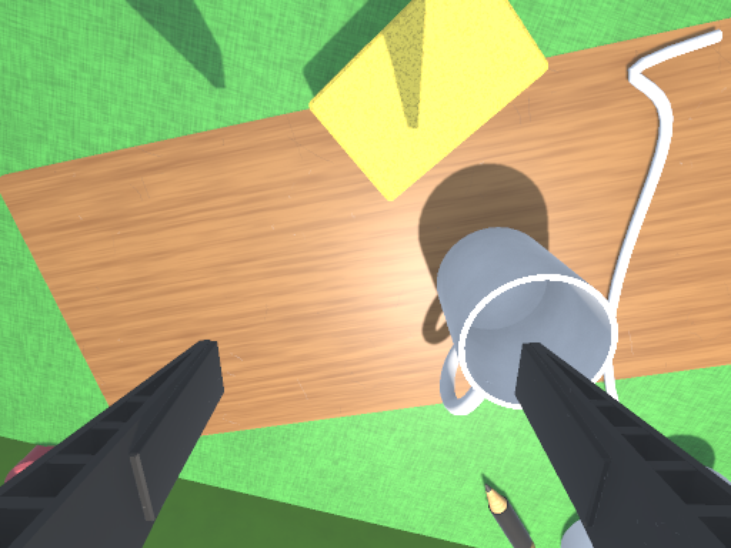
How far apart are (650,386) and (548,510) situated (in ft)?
0.492

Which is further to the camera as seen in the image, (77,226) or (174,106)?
(77,226)

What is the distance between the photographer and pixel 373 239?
288 millimetres

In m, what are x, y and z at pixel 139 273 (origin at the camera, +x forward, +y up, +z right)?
(0.304, 0.001, -0.169)

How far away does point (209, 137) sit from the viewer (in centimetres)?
26.7

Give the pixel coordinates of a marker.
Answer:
(508, 520)

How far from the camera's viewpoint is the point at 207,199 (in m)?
0.282

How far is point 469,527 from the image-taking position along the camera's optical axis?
38.7 cm

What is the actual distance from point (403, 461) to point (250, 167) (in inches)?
10.88

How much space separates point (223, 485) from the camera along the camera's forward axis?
37.9 centimetres

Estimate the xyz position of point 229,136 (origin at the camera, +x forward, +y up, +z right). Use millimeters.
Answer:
(267, 90, -89)

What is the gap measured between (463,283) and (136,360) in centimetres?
27.0

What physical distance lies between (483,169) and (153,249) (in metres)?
0.239

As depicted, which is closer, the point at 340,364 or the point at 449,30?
the point at 449,30

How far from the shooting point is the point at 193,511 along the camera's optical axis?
619 mm

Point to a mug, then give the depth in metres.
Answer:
[516, 316], 0.301 metres

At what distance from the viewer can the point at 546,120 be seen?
0.841 ft

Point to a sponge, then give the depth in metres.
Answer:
[427,86], 0.215 metres

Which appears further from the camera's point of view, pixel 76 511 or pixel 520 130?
pixel 520 130

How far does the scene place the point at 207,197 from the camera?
28.2 centimetres
